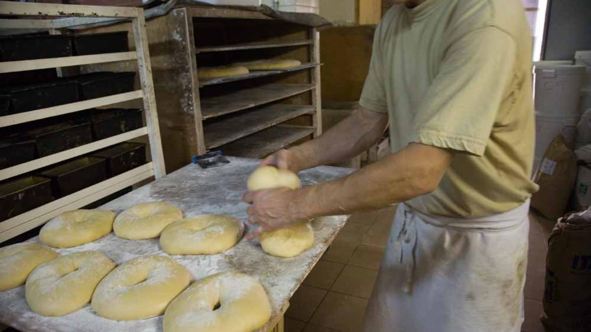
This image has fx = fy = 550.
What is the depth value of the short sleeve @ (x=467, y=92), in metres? approximately 1.063 m
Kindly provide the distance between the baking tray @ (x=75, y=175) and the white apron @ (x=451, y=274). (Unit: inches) approximately 44.4 in
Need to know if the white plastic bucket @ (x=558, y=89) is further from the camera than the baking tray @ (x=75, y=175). yes
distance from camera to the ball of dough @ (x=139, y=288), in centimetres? approximately 118.3 cm
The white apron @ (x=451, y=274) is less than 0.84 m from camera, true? no
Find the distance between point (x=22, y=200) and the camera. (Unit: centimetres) approximately 153.0 cm
